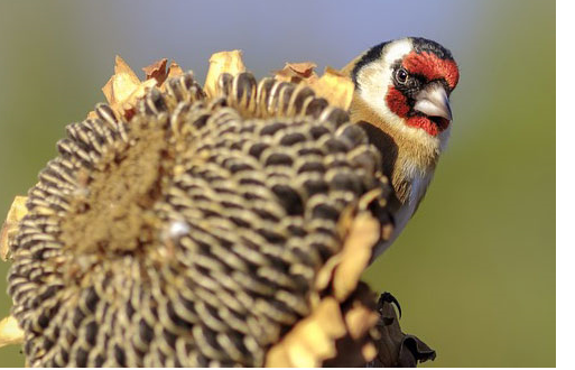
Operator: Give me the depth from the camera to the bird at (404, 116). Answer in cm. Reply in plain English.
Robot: Looking through the camera, the bird at (404, 116) is about 32.3 centimetres away.
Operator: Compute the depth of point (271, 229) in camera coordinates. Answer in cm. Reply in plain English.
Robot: The range from the camera to point (271, 229) is 20.0 centimetres.
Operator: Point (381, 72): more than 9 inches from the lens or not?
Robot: Yep.
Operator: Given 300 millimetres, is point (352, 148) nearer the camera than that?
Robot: Yep.
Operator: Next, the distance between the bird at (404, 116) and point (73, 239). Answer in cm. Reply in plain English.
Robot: The actual distance between the bird at (404, 116) and point (73, 239) is close to 12.8 centimetres.
